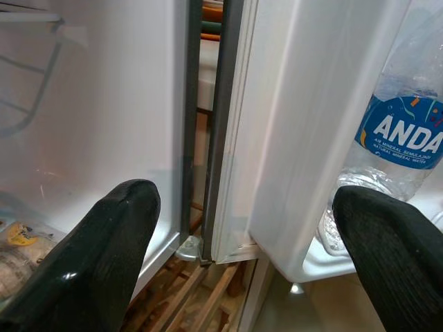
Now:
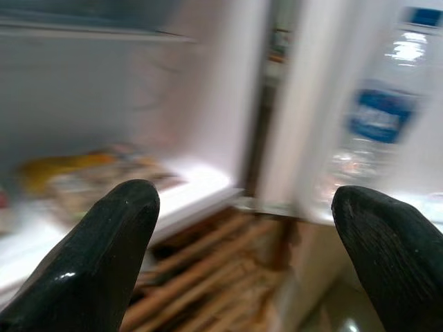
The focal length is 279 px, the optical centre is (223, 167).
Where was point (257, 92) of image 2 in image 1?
[187, 95]
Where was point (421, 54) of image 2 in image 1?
out of view
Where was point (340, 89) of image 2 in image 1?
[342, 86]
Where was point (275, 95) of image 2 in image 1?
[218, 97]
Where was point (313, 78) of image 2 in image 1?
[281, 66]
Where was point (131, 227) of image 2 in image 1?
on the gripper
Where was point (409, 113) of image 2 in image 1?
out of view
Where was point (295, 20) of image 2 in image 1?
out of view
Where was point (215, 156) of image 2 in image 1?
hidden
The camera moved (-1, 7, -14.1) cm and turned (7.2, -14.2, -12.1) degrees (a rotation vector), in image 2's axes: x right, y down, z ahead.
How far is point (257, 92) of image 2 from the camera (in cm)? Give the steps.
Same point in image 1: (187, 95)
Lens distortion: small
Corrected for the turn = (187, 95) rotated by (-7.2, 14.2, 12.1) degrees = (268, 133)
Parallax in y = 133 - 92 = 41 px
Pixels from centre = 133 - 167 = -34 px
Depth = (focal length * move down - pixels from centre * move ahead) / parallax = (279 * 7 - (-34) * (-14.1)) / 41 = (1953 - 479.4) / 41 = 1473.6 / 41 = 35.9 cm
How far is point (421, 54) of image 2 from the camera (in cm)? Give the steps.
Same point in image 1: out of view, so can't triangulate
Depth ≈ 25.9 cm
